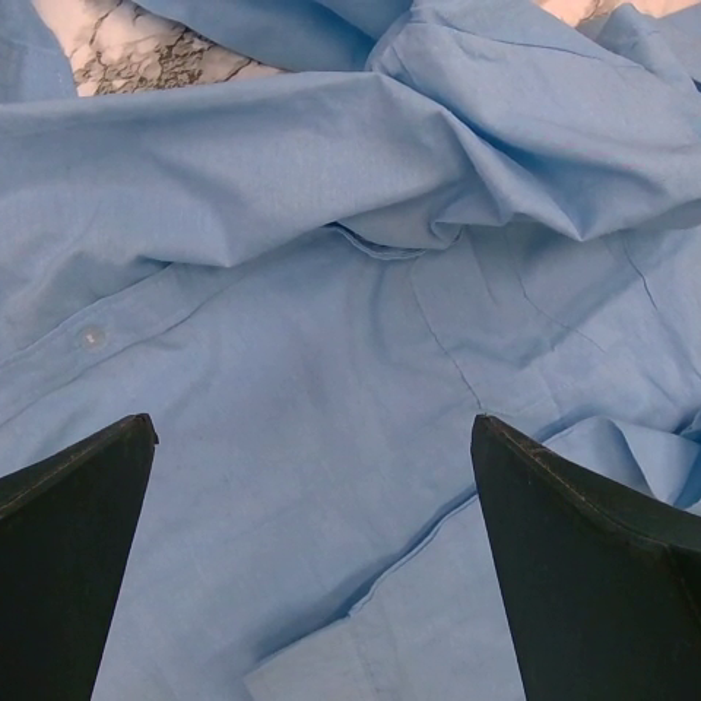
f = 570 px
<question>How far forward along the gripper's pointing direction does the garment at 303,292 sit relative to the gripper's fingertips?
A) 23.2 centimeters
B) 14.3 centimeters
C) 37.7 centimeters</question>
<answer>B)</answer>
